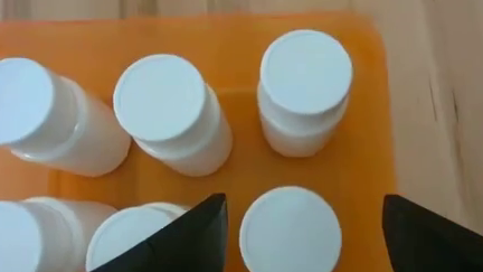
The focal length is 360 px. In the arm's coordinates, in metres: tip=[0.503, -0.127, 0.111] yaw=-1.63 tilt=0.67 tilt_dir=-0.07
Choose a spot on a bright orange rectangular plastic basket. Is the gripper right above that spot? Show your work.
Bright orange rectangular plastic basket: pixel (373, 155)
Spot straight below the gripper: (300, 220)
Error right in the picture ≈ 0.047 m
Error up in the picture ≈ 0.044 m
Picture right, in the arm's axes = (cos(yaw), sin(yaw)) = (cos(-1.63), sin(-1.63)) = (-0.059, -0.998)
Picture up, in the arm's axes = (-sin(yaw), cos(yaw)) = (0.998, -0.059)
Move = error right × picture right + error up × picture up = 0.047 × (-0.059, -0.998) + 0.044 × (0.998, -0.059) = (0.041, -0.050) m
New position = tip + move = (0.503, -0.127) + (0.041, -0.050) = (0.544, -0.177) m
Length of the move = √(0.041² + (-0.050)²) = 0.065 m
Lined up (within 0.02 m)? 0.065 ≥ 0.02, so no
